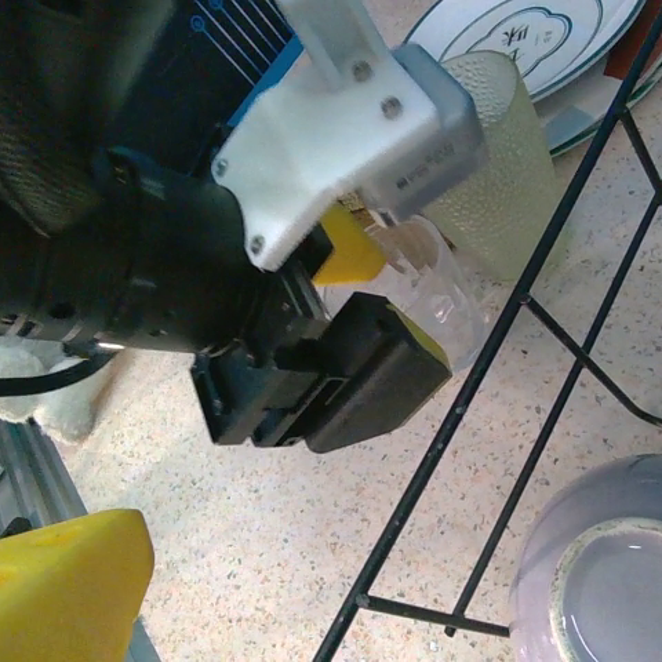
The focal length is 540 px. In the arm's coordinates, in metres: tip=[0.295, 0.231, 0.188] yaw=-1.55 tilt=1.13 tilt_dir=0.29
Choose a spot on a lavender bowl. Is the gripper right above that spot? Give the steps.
Lavender bowl: at (629, 586)
Going straight down, the gripper lands at: (566, 602)
Offset right in the image ≈ 0.019 m
Offset up in the image ≈ 0.003 m
Image right, in the arm's axes = (cos(yaw), sin(yaw)) = (cos(-1.55), sin(-1.55)) = (0.021, -1.000)
Image up, in the arm's axes = (-sin(yaw), cos(yaw)) = (1.000, 0.021)
Move = offset right · image right + offset up · image up = 0.019 · (0.021, -1.000) + 0.003 · (1.000, 0.021) = (0.003, -0.019) m
Target = tip + move = (0.295, 0.231) + (0.003, -0.019) = (0.298, 0.212) m
Distance to move = √(0.003² + (-0.019)²) = 0.019 m
Lined up (within 0.02 m)? 0.019 < 0.02, so yes
